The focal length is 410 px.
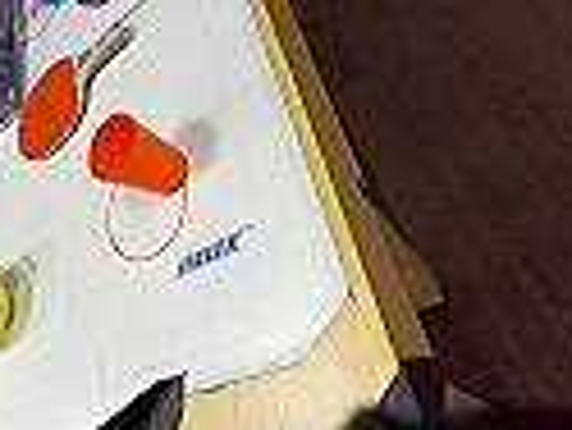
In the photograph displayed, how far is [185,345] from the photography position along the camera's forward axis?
375mm

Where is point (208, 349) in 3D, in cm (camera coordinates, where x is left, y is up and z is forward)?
(6.9, -12.0, 36.2)

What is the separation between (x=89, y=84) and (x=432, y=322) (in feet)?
2.868

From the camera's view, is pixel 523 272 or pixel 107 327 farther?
pixel 523 272

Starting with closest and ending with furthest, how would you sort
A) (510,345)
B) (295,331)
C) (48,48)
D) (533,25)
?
1. (295,331)
2. (48,48)
3. (510,345)
4. (533,25)

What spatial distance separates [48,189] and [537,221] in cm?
96.1

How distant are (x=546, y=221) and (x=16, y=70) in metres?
1.075

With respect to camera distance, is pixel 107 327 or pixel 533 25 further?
pixel 533 25

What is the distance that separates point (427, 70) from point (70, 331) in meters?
1.068

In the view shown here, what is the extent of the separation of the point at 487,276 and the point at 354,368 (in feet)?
2.547

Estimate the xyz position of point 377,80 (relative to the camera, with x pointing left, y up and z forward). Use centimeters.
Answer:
(-26.0, 38.9, 121.5)

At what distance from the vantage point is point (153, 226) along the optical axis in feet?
1.418

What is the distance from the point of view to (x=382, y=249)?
1.274ft

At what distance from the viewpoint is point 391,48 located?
3.994ft

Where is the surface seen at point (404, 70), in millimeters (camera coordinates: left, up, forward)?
(-327, 401, 1180)

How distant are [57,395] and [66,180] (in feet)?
0.885

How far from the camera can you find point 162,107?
47.2 centimetres

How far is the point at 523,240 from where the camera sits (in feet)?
3.120

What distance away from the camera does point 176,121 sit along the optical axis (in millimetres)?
454

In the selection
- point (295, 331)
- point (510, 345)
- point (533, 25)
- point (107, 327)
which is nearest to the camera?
point (295, 331)

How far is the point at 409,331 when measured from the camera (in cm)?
34.3

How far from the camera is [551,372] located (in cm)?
86.8

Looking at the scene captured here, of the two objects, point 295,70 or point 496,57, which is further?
point 496,57
